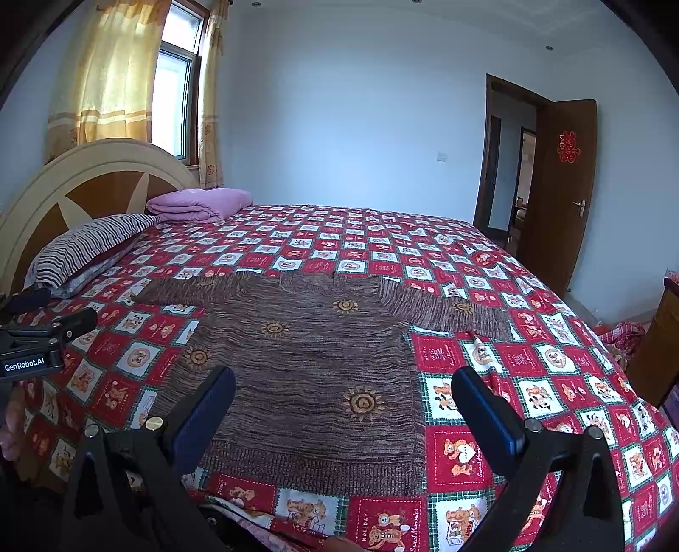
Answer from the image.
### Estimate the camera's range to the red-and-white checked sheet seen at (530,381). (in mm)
I'd say 341 millimeters.

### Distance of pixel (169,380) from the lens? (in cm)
Looks like 31.1 centimeters.

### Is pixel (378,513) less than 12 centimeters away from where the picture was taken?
no

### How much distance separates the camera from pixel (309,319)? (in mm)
Close to 493 millimeters.

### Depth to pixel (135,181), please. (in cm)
98.4 centimeters from the camera.

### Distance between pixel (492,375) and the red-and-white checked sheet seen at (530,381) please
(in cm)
The distance is about 8.5 centimeters.

